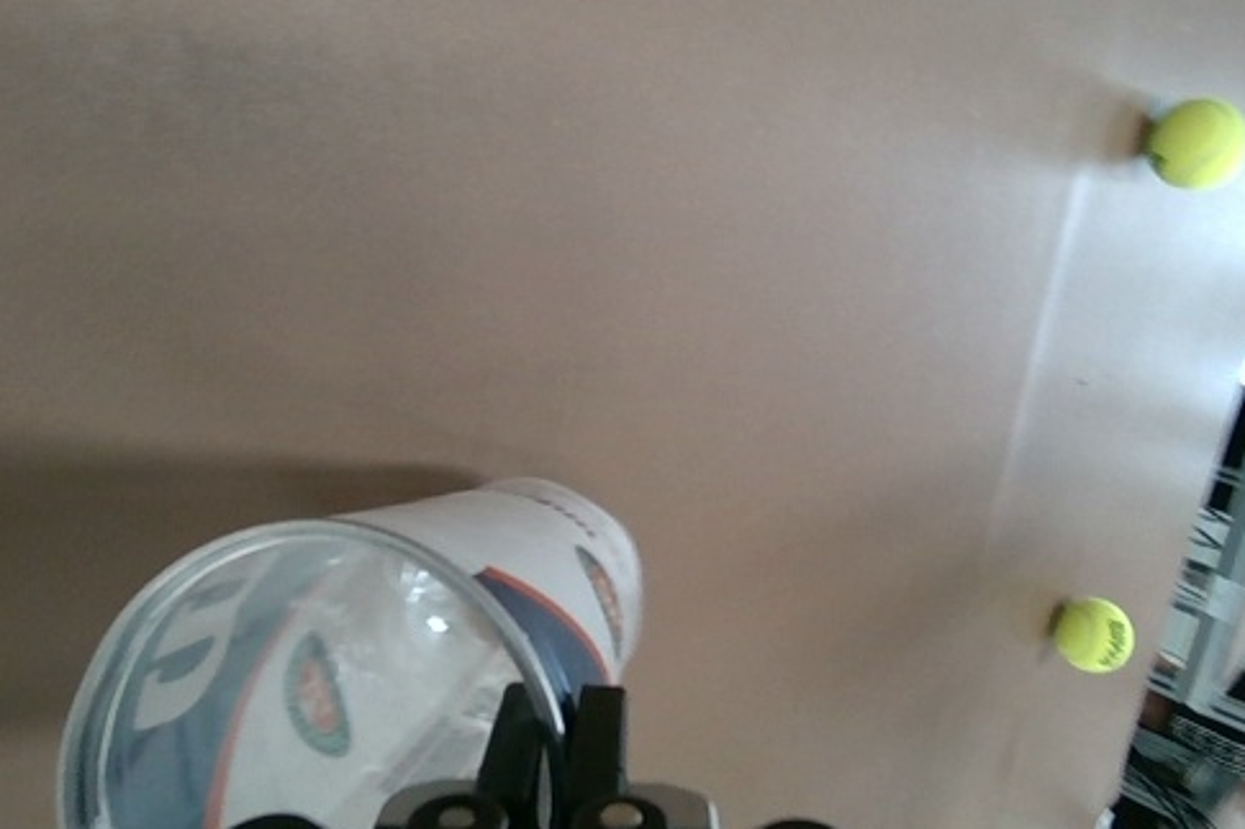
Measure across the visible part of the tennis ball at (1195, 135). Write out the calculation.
Physical size ≈ 6.5 cm
Endpoints: (1181, 107), (1219, 183)
Size in the image = sqrt((1219 - 1181)^2 + (183 - 107)^2) = 85 px
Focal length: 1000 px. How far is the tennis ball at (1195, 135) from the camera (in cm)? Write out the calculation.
Distance from the camera = focal length * physical size / size in the image = 1000 * 6.5 / 85 = 76.5 cm
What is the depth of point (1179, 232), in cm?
92.4
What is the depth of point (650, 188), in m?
0.374
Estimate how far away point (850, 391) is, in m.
0.532
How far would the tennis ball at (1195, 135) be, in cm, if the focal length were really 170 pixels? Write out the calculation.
Distance from the camera = focal length * physical size / size in the image = 170 * 6.5 / 85 = 13.0 cm
